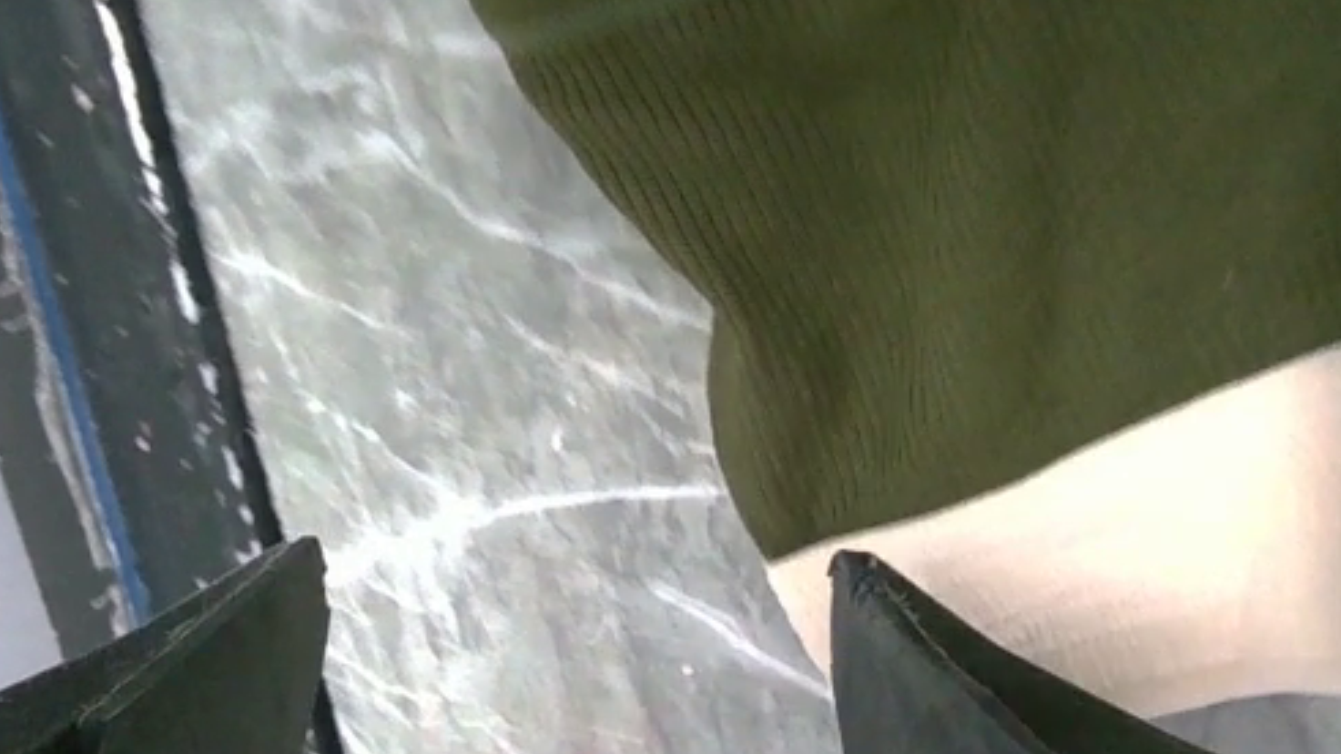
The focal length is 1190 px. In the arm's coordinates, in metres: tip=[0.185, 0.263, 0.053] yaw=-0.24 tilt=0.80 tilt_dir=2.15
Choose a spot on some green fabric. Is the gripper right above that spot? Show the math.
Green fabric: at (1088, 86)
Spot straight below the gripper: (721, 488)
Gap right in the picture ≈ 0.044 m
Gap up in the picture ≈ 0.059 m
Picture right, in the arm's axes = (cos(yaw), sin(yaw)) = (cos(-0.24), sin(-0.24)) = (0.971, -0.238)
Picture up, in the arm's axes = (-sin(yaw), cos(yaw)) = (0.238, 0.971)
Move = gap right * picture right + gap up * picture up = 0.044 * (0.971, -0.238) + 0.059 * (0.238, 0.971) = (0.057, 0.047) m
Goal = tip + move = (0.185, 0.263) + (0.057, 0.047) = (0.242, 0.310) m
Length of the move = sqrt(0.057^2 + 0.047^2) = 0.074 m
Lined up (within 0.02 m)? 0.074 >= 0.02, so no
